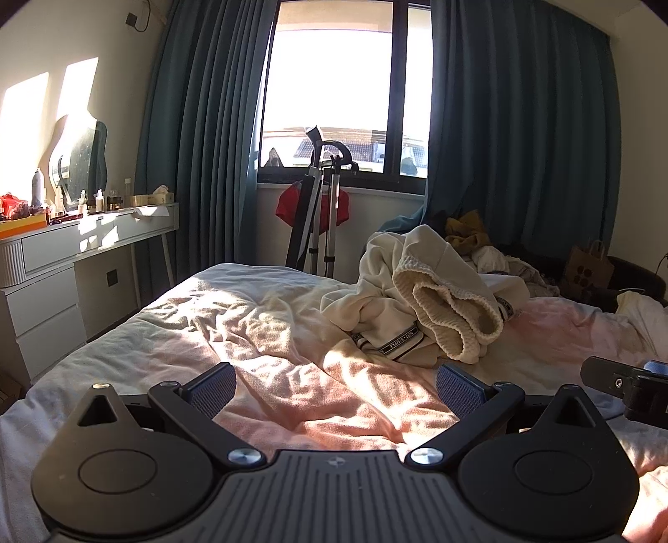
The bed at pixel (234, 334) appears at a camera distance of 46.3 cm.
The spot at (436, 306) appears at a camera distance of 42.4 cm.
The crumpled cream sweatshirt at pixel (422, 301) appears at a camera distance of 42.4 cm.
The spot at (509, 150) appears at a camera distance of 141.1 cm.
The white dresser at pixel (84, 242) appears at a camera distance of 93.4 cm.
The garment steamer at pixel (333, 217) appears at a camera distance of 141.3 cm.
